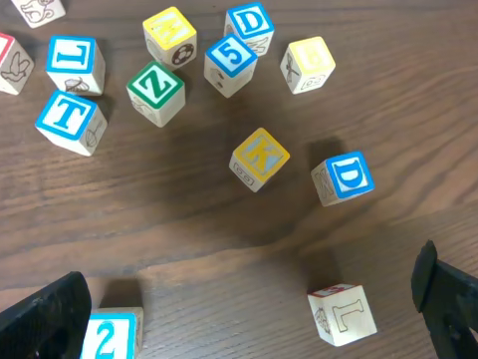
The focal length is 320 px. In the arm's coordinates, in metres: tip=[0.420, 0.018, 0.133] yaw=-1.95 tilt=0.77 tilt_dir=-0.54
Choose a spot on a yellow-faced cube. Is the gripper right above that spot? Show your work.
Yellow-faced cube: pixel (260, 158)
Going straight down, the gripper lands at: (215, 292)
Error right in the image ≈ 0.026 m
Error up in the image ≈ 0.089 m
Image right, in the arm's axes = (cos(yaw), sin(yaw)) = (cos(-1.95), sin(-1.95)) = (-0.370, -0.929)
Image up, in the arm's axes = (-sin(yaw), cos(yaw)) = (0.929, -0.370)
Move = error right · image right + error up · image up = 0.026 · (-0.370, -0.929) + 0.089 · (0.929, -0.370) = (0.073, -0.057) m
Target = tip + move = (0.420, 0.018) + (0.073, -0.057) = (0.493, -0.039) m
Length of the move = √(0.073² + (-0.057)²) = 0.093 m
Lined up (within 0.02 m)? 0.093 ≥ 0.02, so no
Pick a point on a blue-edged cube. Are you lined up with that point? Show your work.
Blue-edged cube: pixel (72, 124)
Going straight down, the gripper lands at: (215, 292)
Error right in the image ≈ -0.099 m
Error up in the image ≈ 0.104 m
Image right, in the arm's axes = (cos(yaw), sin(yaw)) = (cos(-1.95), sin(-1.95)) = (-0.370, -0.929)
Image up, in the arm's axes = (-sin(yaw), cos(yaw)) = (0.929, -0.370)
Move = error right · image right + error up · image up = -0.099 · (-0.370, -0.929) + 0.104 · (0.929, -0.370) = (0.133, 0.053) m
Target = tip + move = (0.420, 0.018) + (0.133, 0.053) = (0.553, 0.071) m
Length of the move = √(0.133² + 0.053²) = 0.143 m
Lined up (within 0.02 m)? 0.143 ≥ 0.02, so no
